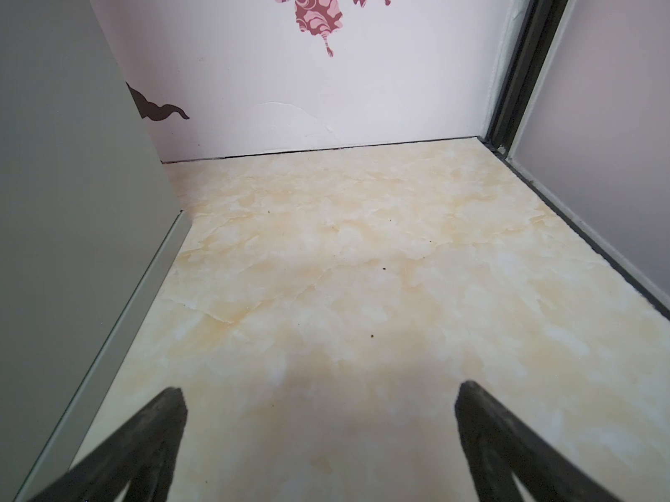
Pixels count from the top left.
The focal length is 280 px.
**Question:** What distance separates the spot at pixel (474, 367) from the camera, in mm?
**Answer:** About 193 mm from the camera.

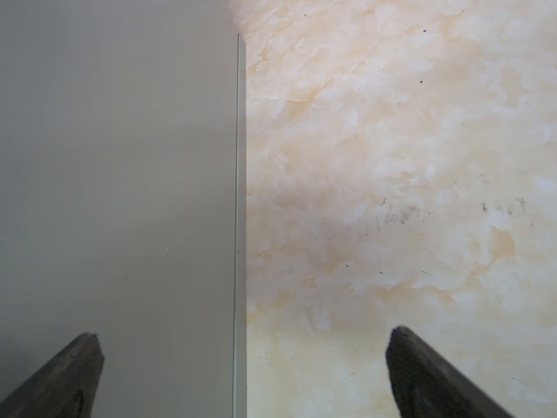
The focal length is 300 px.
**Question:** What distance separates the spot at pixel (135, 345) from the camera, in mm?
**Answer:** About 134 mm from the camera.

